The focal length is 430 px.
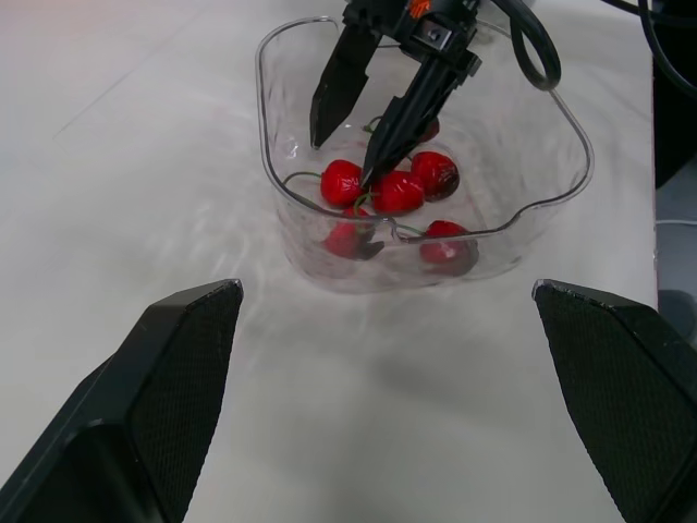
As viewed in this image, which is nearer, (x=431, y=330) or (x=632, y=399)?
(x=632, y=399)

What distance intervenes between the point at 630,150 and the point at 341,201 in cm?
22.8

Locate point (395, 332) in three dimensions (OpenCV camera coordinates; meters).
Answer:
(0.022, 0.036, 0.223)

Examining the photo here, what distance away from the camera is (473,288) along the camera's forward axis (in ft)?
0.791

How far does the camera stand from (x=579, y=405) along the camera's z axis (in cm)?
8.4

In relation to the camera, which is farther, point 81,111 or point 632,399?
point 81,111

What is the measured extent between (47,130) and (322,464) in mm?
278

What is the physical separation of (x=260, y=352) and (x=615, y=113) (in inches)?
13.03

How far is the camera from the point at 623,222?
0.920 ft

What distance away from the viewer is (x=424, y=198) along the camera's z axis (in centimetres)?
27.0

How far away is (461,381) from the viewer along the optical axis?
209 mm

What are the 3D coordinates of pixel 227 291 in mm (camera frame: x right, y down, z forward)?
(-27, 6, 94)

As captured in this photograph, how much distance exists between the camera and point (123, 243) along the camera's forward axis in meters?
0.240

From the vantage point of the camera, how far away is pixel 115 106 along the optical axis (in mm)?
305

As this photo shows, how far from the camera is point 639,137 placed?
33.3 centimetres

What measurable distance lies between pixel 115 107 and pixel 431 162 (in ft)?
0.738

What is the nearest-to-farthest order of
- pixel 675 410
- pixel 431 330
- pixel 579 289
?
pixel 675 410
pixel 579 289
pixel 431 330

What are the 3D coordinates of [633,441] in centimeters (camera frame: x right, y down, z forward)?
(4.4, 2.9, 6.9)

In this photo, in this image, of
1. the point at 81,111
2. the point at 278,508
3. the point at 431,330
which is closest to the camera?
the point at 278,508

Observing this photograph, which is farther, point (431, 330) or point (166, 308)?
point (431, 330)

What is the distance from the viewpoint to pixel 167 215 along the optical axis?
0.253 m

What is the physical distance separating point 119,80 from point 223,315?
0.312m

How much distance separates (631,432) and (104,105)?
0.351 meters
